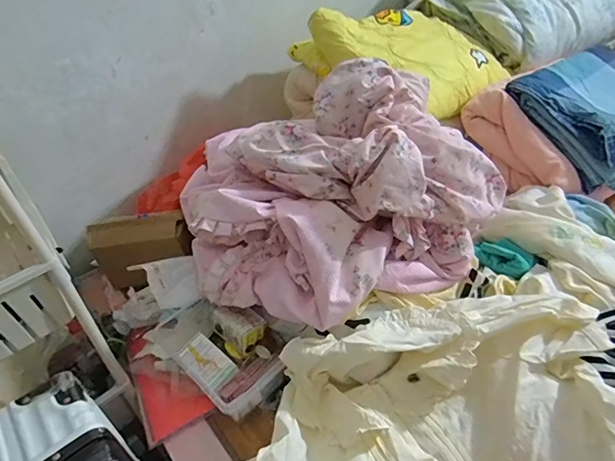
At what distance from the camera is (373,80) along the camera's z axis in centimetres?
66.8

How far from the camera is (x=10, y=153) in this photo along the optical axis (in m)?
0.834

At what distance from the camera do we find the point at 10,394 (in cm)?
72.1

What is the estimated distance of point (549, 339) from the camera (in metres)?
0.614

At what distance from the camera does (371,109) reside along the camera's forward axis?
2.162 feet

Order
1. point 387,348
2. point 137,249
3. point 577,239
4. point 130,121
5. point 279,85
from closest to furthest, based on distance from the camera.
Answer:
point 387,348 → point 577,239 → point 137,249 → point 130,121 → point 279,85

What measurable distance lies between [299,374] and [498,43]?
0.912 metres

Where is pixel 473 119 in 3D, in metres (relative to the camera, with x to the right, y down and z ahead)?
(0.349, -0.232, 0.890)

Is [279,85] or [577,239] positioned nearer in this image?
[577,239]

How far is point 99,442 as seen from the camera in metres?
0.440

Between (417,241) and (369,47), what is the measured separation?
46.2cm

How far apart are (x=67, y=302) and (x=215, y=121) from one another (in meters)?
0.632

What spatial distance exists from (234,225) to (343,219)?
0.164m

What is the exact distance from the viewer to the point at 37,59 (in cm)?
82.7

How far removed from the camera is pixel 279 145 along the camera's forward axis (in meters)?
0.690

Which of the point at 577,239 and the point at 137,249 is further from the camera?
the point at 137,249

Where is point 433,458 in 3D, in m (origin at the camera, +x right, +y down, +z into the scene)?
(0.167, 0.302, 0.566)

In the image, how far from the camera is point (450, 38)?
1000 mm

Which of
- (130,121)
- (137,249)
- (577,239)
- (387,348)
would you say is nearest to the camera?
(387,348)

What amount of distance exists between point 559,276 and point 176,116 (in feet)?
2.889

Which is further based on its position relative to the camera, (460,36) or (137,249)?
(460,36)

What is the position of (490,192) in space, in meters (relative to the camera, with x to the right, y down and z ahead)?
(0.290, -0.059, 0.670)

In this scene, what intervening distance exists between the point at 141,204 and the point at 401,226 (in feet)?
2.065
